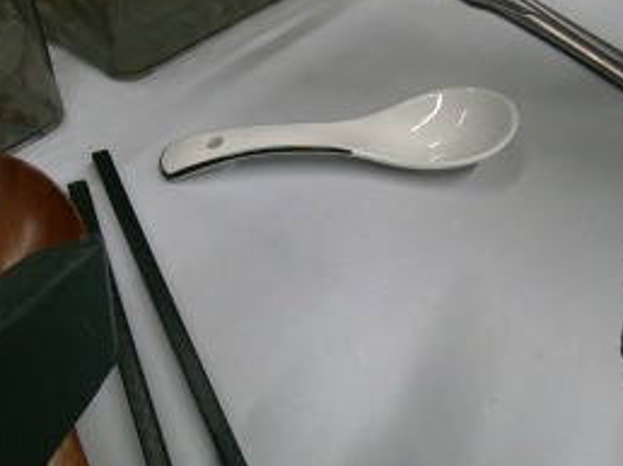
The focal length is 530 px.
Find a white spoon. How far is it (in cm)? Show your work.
Position in the image: (443, 129)
Edges: (163, 169), (515, 119)
Span in pixels = √((515 - 163)² + (169 - 119)²) = 356 px
Physical span ≈ 13.3 cm
Distance from the camera = focal length × physical span / span in pixels = 530 × 13.3 / 356 = 19.8 cm
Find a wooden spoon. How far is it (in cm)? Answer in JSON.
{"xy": [3, 213], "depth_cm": 15.1}
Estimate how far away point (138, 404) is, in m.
0.13
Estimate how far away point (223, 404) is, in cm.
13.7
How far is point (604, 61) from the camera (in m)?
0.28
